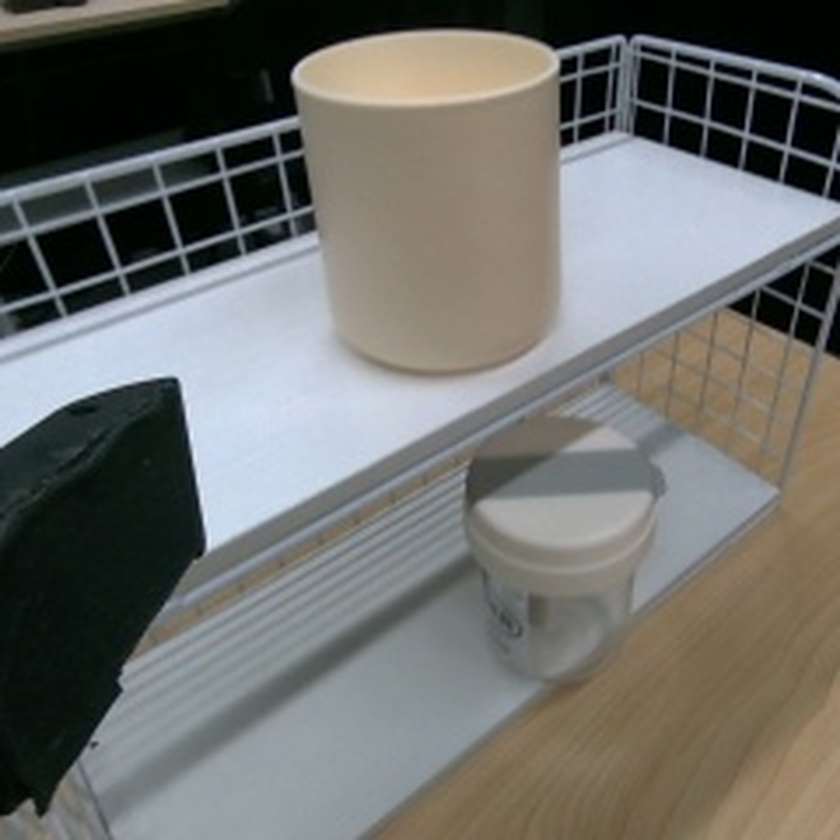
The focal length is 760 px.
Looking at a see-through print of this image from the printed side, is the lid to the left or right of the cup?

right

A hand reaching in from which edge of the photo is less likely to knock the lid, right or left?

left

Reading the image from its top edge downward, does the lid come after the cup?

yes

Would an on-camera flash light the cup less strongly than the lid?

no

If a scanner read this picture from top to bottom, which of the cup or the lid would get scanned last?

the lid

